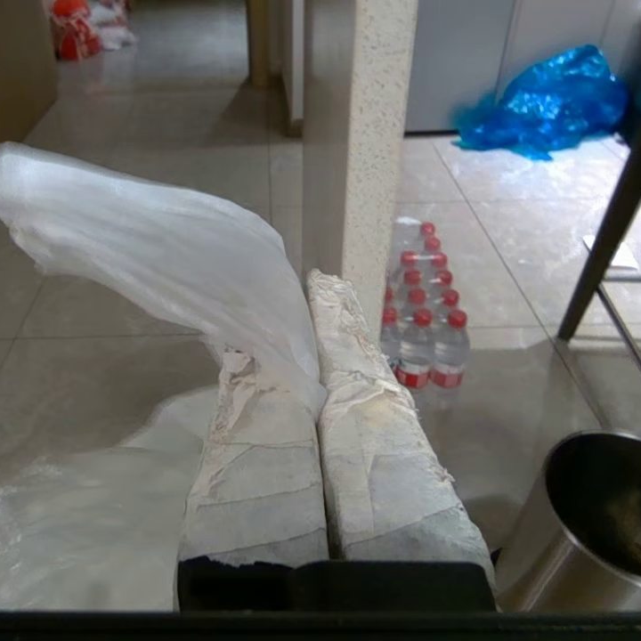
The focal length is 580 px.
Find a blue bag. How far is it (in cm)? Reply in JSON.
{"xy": [537, 101], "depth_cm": 204.6}
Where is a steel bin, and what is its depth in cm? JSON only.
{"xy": [639, 526], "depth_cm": 71.5}
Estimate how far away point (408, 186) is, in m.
1.87
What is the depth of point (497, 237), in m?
1.62
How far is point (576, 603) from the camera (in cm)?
60.4
